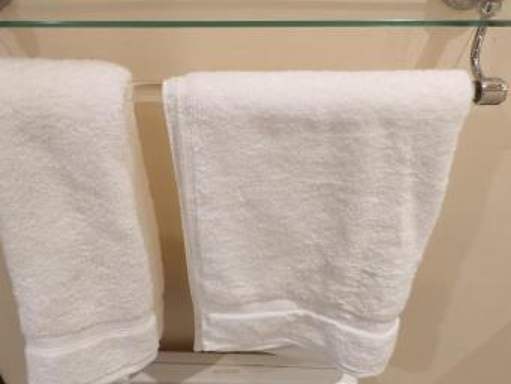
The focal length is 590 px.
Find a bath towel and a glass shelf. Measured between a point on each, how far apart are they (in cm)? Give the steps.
Bath towel: pixel (71, 218), depth ≈ 60.6 cm
Glass shelf: pixel (221, 3), depth ≈ 57.6 cm
Offset across the image ≈ 26.3 cm
Depth offset = 60.6 - 57.6 = 3.0 cm
Straight-line distance = √(offset across the image² + depth offset²) = √(26.3² + 3.0²) = 26.5 cm
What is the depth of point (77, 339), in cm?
68.2
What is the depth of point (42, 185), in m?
0.582
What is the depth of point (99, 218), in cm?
60.1
